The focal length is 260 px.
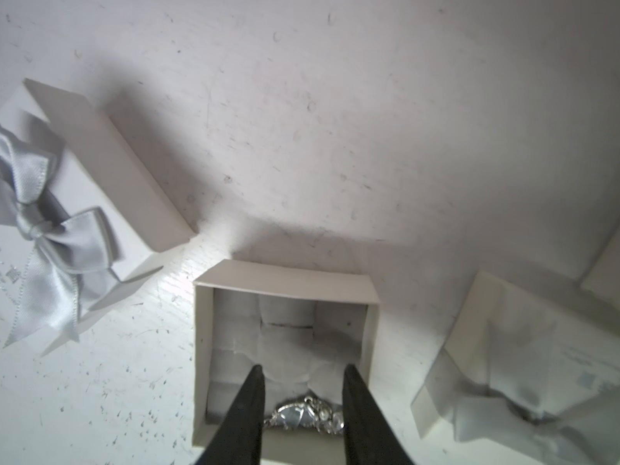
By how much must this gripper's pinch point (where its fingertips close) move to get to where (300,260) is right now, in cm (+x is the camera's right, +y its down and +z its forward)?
(-0.3, -3.7, 3.1)

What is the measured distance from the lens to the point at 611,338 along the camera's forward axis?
10.6 centimetres

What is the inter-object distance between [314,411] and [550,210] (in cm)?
13.3

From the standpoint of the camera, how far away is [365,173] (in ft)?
0.386

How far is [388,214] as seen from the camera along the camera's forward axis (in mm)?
120

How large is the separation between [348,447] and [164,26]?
171mm

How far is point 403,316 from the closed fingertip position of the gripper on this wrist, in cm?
5.9

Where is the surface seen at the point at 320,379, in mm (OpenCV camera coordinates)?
(4, 61, 118)

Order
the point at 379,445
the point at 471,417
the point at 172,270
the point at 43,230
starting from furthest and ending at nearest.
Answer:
the point at 172,270, the point at 471,417, the point at 43,230, the point at 379,445

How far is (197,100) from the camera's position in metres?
0.117

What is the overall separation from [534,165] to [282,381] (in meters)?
0.139

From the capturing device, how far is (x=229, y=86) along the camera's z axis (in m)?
0.115

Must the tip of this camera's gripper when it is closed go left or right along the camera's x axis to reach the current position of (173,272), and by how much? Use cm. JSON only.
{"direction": "left", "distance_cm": 6.9}

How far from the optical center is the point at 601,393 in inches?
4.31

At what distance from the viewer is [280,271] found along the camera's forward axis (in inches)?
4.74

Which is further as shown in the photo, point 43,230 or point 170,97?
point 170,97

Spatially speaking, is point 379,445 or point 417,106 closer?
point 379,445

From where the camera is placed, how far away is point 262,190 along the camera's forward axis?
122 millimetres

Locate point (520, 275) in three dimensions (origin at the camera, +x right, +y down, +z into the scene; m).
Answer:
(0.096, 0.018, 0.122)

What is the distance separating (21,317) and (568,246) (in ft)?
0.742

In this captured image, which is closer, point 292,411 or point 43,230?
point 43,230

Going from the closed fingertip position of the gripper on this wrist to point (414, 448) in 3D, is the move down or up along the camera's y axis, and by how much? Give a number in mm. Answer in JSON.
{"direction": "down", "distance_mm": 58}

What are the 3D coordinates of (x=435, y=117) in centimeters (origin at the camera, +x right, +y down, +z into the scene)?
(5.3, -4.6, 11.2)

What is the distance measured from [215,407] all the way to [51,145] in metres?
0.115

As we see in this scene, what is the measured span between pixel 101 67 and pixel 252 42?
73 mm

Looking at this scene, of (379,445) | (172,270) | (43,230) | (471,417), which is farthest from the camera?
(172,270)

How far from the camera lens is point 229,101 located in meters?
0.116
